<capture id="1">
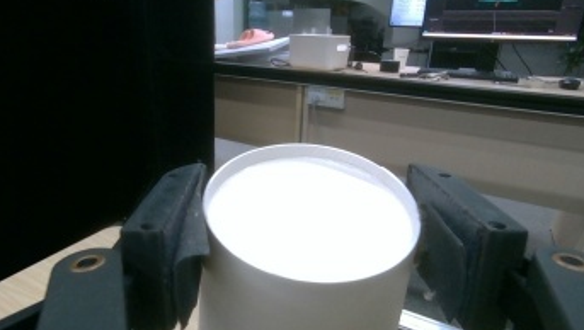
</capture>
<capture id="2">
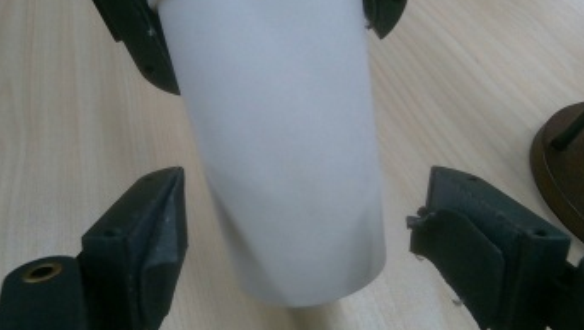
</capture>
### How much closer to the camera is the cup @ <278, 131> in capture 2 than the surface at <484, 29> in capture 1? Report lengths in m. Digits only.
1.53

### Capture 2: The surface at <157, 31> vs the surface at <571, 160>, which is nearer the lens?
surface at <157, 31>

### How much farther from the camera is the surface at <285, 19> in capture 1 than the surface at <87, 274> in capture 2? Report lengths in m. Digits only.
4.58

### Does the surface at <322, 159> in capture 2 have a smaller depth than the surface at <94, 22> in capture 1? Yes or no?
Yes.

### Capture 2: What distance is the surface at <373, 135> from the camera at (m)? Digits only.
0.10

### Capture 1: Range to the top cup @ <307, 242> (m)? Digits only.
0.08

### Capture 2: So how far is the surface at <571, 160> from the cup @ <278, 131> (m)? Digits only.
0.18

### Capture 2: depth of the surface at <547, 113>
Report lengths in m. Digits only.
0.23

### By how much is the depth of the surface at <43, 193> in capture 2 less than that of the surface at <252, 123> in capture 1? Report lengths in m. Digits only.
1.73

